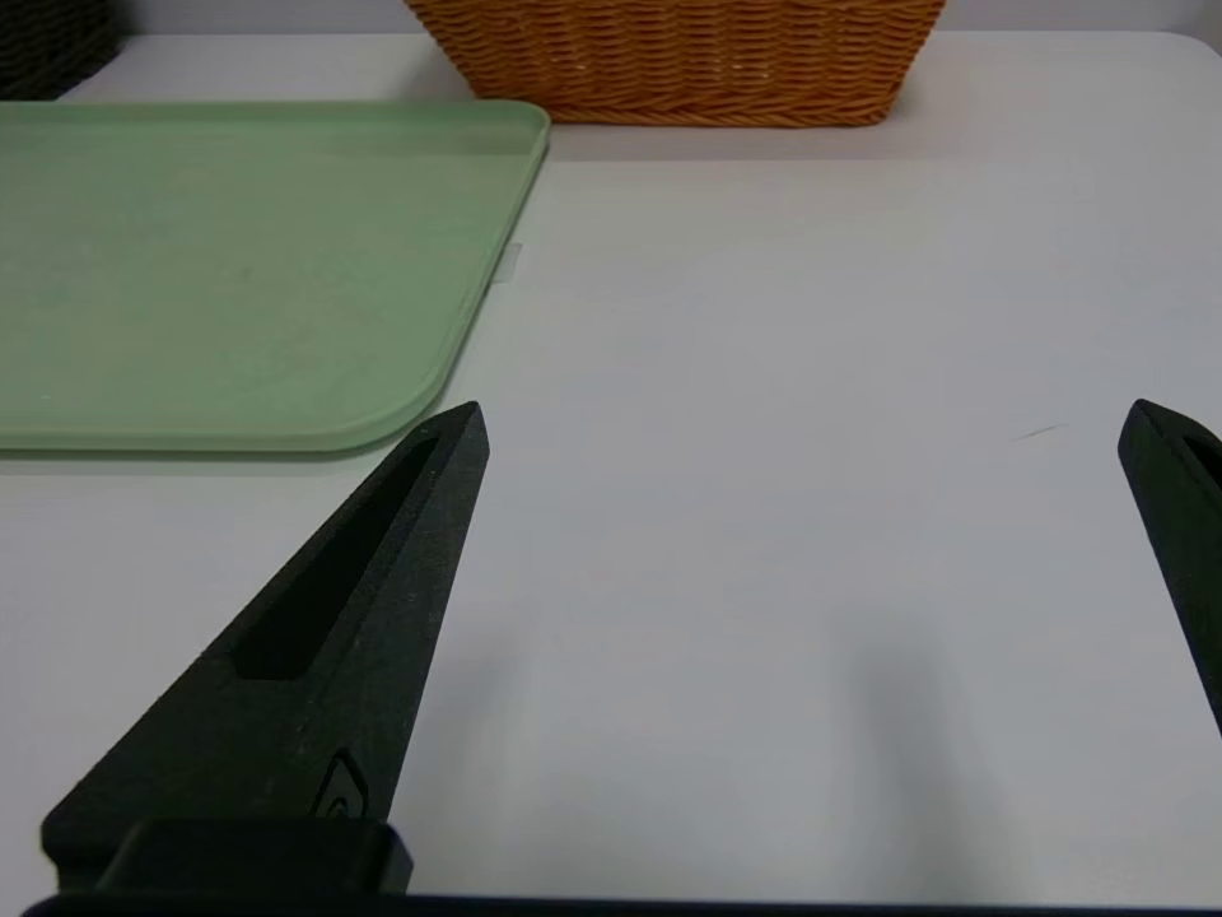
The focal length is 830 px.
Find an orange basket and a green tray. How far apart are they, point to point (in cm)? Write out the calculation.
Orange basket: pixel (624, 61), depth ≈ 41.4 cm
Green tray: pixel (199, 269), depth ≈ 34.3 cm
Difference in the image plane ≈ 20.8 cm
Depth difference = 41.4 − 34.3 = 7.1 cm
Straight-line distance = √(difference in the image plane² + depth difference²) = √(20.8² + 7.1²) = 22.0 cm
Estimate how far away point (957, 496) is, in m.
0.247
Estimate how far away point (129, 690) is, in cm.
20.3
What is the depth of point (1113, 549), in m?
0.232
